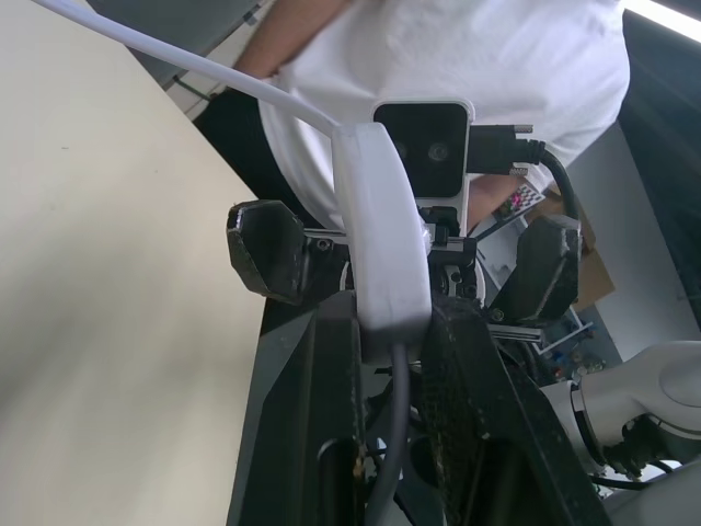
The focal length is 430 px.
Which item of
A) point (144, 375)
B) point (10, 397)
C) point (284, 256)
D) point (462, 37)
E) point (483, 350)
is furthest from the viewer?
point (462, 37)

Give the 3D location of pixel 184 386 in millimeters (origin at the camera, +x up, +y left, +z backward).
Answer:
(-90, 123, -318)

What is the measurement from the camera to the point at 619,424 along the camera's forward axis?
30.5 cm

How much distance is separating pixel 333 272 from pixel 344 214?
9.1cm

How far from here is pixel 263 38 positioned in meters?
0.67

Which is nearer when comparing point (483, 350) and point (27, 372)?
point (483, 350)

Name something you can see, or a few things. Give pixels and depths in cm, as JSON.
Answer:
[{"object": "switch", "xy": [378, 230], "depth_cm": 8.4}]

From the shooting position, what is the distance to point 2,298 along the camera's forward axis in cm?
23.0

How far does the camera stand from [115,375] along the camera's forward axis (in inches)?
10.57

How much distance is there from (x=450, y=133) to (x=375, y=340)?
127mm

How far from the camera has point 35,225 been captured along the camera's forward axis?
0.28 metres

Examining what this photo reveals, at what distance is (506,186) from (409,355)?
0.72m

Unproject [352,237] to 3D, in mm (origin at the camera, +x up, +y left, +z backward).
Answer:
(6, 0, -87)

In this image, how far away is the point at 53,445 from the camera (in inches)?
8.44

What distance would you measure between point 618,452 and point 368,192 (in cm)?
33.0

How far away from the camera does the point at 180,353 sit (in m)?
0.33

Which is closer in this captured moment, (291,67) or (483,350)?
(483,350)

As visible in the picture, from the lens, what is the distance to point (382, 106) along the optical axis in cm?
18.4
